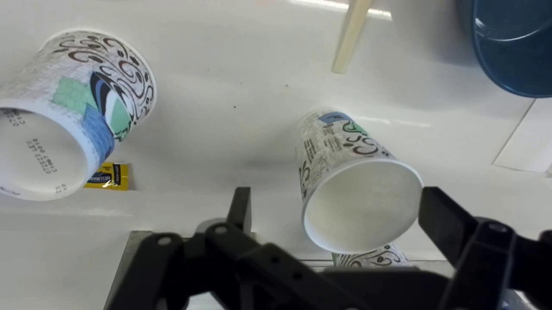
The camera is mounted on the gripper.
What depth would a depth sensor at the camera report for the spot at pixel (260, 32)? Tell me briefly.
Somewhere near 10.0 inches.
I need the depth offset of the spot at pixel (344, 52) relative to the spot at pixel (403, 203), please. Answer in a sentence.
The gap is 2.0 inches.
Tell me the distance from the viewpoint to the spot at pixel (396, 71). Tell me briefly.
Looks like 11.3 inches.
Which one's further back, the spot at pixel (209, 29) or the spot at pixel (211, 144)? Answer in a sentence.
The spot at pixel (211, 144) is further.
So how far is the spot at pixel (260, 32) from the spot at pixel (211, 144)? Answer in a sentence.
They're about 4.5 inches apart.
